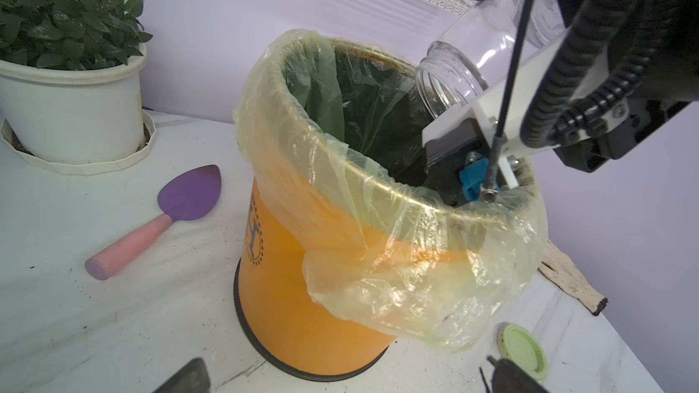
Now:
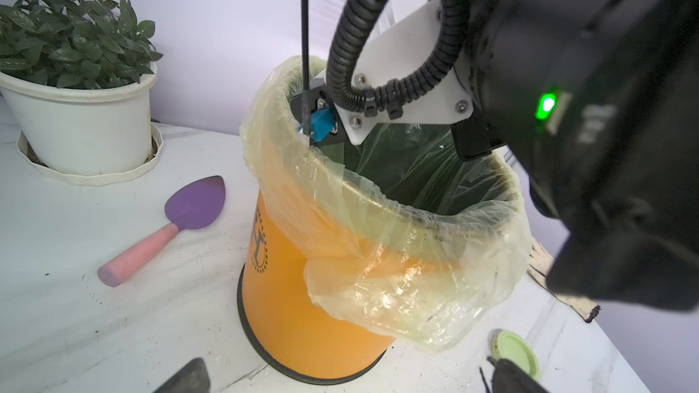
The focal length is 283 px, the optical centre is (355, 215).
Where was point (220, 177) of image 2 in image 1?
[215, 167]
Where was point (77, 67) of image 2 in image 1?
[59, 46]
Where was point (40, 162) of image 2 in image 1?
[24, 150]
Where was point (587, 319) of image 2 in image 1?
[594, 312]
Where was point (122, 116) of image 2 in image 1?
[109, 100]
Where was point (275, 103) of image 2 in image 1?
[269, 77]
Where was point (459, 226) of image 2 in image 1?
[477, 213]
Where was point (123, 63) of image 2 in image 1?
[109, 42]
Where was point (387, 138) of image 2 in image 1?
[391, 123]
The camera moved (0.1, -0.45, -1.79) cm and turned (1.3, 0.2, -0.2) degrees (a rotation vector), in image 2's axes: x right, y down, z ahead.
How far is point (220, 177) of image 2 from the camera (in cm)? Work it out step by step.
Same point in image 1: (215, 167)
Lens distortion: small
Corrected for the turn = (215, 167) rotated by (-1.3, -0.2, 0.2) degrees = (214, 173)
Parallax in x = 214 − 220 = -6 px, too small to triangulate
Estimated depth ≈ 47.0 cm
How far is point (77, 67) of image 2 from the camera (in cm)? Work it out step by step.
Same point in image 1: (59, 46)
Lens distortion: small, but non-square pixels can throw off triangulation
Estimated depth ≈ 31.2 cm
